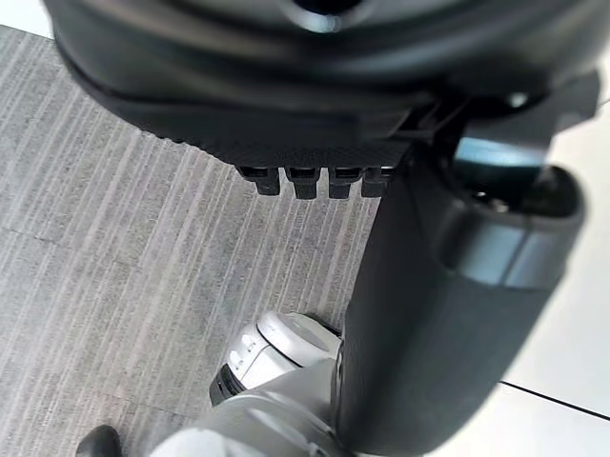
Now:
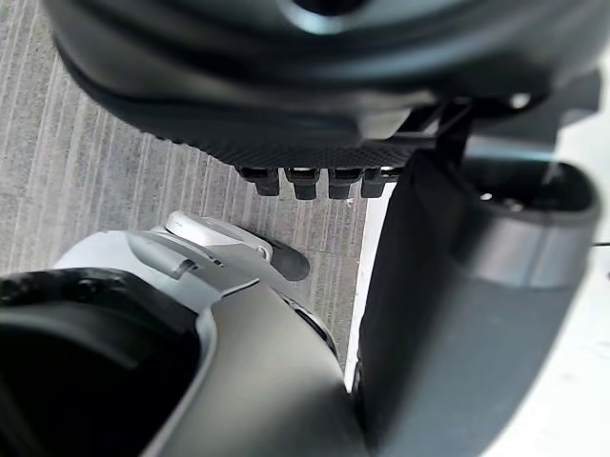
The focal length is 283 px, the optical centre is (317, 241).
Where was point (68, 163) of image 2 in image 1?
[177, 240]
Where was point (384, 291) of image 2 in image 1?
on the gripper
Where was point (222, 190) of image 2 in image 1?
[303, 276]
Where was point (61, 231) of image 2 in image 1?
[158, 301]
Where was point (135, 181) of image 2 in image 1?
[229, 261]
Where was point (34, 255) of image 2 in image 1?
[131, 321]
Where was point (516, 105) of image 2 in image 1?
moved
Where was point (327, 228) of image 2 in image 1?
hidden
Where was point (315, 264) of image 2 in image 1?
hidden
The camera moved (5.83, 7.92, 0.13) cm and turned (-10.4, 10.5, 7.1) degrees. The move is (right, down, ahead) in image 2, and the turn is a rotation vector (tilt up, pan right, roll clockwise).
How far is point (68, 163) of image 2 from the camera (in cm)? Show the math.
In image 1: (177, 240)
Lens distortion: small
With the camera's turn undone = (177, 240) rotated by (10.4, -10.5, -7.1) degrees = (101, 208)
Disparity in y = 208 - 163 = 45 px
Pixels from centre = 208 - 241 = -33 px
Depth = (focal length · move down - pixels from centre · move ahead) / disparity = (283 · 7.92 - (-33) · 0.13) / 45 = (2241.36 - (-4.29)) / 45 = 2245.65 / 45 = 49.9 cm
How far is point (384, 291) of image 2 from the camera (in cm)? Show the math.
In image 1: it moves with the camera, so can't triangulate
Estimated depth ≈ 6.5 cm
